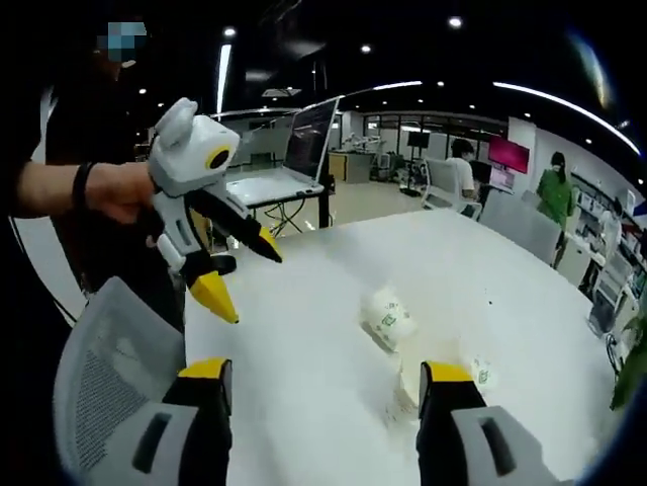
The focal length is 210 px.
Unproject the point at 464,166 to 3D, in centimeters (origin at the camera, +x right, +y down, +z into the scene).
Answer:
(132.3, -87.6, 153.6)

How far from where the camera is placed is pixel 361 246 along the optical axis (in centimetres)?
59.7

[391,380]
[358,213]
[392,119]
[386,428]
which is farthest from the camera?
[392,119]

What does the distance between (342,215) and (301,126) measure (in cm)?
229.9

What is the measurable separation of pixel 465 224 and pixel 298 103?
5594 mm

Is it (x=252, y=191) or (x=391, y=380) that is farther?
(x=252, y=191)

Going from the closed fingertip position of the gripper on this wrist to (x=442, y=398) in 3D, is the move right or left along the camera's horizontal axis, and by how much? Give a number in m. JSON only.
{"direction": "right", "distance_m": 0.036}

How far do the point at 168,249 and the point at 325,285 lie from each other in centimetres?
35.2

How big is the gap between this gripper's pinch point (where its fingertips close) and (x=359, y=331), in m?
0.23

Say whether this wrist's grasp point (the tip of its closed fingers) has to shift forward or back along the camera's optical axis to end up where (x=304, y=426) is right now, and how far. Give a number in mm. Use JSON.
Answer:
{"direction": "forward", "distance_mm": 76}

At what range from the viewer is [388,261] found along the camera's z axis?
531 mm

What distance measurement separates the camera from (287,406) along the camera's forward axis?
22.7 cm

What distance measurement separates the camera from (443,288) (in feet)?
1.44

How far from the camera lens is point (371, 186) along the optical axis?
4.55 meters

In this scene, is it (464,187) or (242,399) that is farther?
(464,187)

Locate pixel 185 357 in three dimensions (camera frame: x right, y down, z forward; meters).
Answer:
(-0.229, 0.162, 0.272)

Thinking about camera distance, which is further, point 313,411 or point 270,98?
point 270,98

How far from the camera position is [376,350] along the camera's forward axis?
1.011 ft

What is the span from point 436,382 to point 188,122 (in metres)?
0.23

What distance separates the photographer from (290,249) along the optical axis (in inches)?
22.69

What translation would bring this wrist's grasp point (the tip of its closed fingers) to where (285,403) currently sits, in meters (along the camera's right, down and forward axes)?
(-0.061, 0.133, 0.104)

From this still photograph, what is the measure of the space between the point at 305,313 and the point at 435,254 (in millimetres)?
427

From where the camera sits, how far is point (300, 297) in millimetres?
415

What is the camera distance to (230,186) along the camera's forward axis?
64.4 cm

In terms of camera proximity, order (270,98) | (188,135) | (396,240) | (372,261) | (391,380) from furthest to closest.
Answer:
(270,98)
(396,240)
(372,261)
(391,380)
(188,135)

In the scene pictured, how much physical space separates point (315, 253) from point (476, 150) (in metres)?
5.44

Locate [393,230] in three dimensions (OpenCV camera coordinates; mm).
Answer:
(245, -103, 710)
